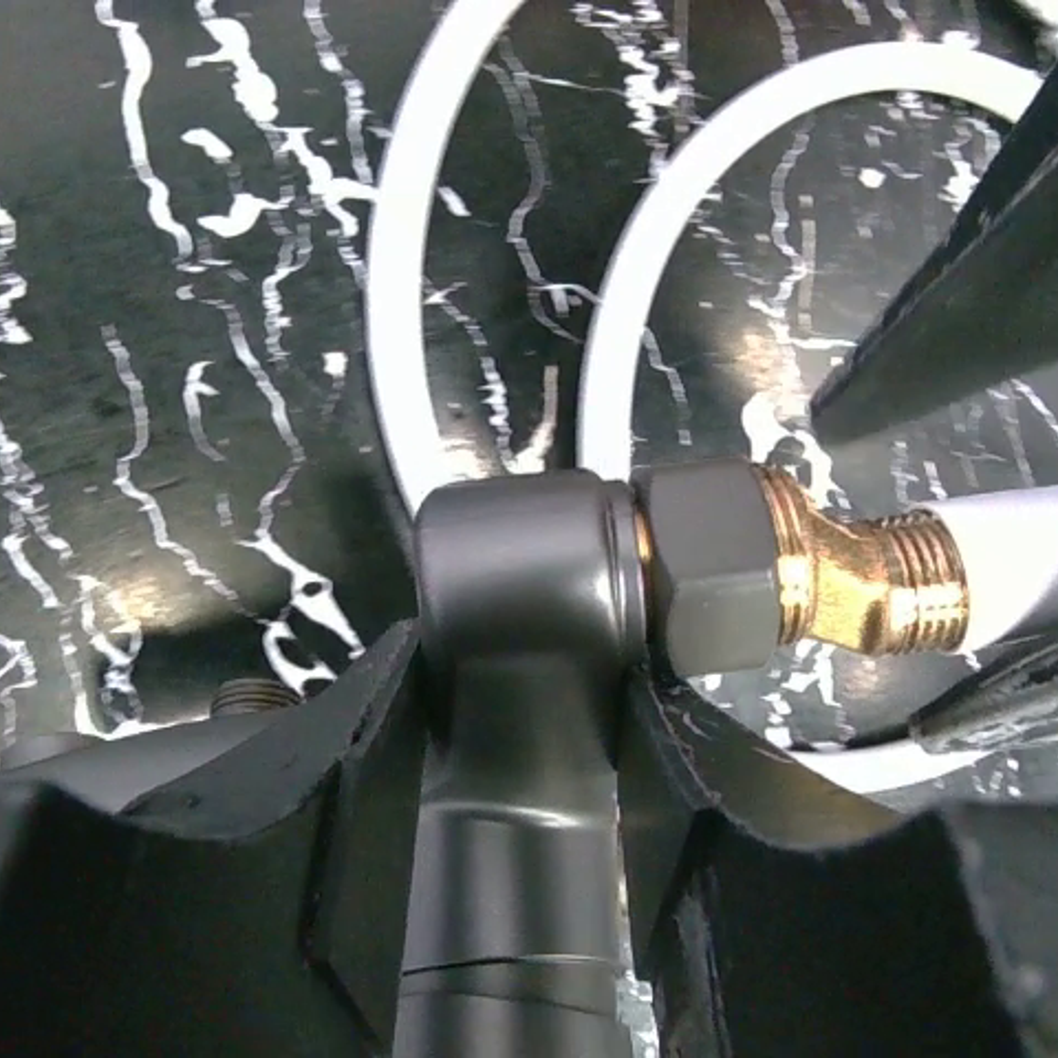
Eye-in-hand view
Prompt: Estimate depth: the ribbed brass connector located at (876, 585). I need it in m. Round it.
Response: ~0.11 meters.

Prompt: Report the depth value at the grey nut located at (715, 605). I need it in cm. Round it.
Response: ~10 centimeters.

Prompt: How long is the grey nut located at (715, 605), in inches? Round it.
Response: ~1 inch.

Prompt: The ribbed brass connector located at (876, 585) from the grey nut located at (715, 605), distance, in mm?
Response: ~26 millimeters.

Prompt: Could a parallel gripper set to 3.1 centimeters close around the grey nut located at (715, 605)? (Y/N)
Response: Y.

